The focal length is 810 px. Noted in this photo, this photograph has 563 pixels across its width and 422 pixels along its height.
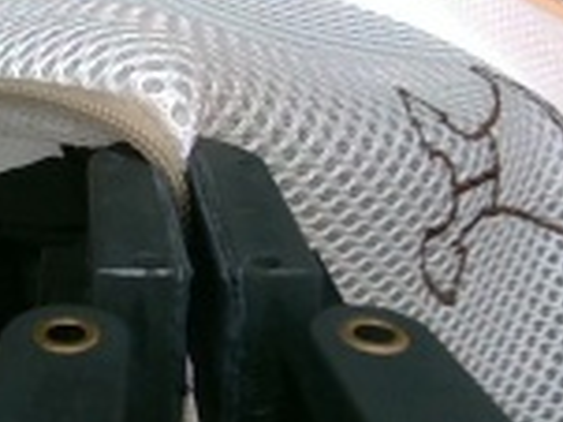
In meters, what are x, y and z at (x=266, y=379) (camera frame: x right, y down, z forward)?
(-0.002, 0.016, 0.080)

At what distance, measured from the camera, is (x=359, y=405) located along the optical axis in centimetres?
6.5

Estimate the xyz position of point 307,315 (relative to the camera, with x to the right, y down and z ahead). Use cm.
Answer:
(0.2, 1.0, 7.9)

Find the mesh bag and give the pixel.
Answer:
[352,57]

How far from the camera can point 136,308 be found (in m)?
0.078

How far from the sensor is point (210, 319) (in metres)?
0.084

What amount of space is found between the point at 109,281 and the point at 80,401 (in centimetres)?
1.8

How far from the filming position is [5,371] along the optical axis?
0.063m

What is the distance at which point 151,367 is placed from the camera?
0.079m

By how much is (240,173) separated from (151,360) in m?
0.028

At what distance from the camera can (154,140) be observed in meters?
0.112

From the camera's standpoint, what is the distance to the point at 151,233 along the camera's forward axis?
85 millimetres

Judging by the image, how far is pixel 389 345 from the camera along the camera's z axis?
73 mm
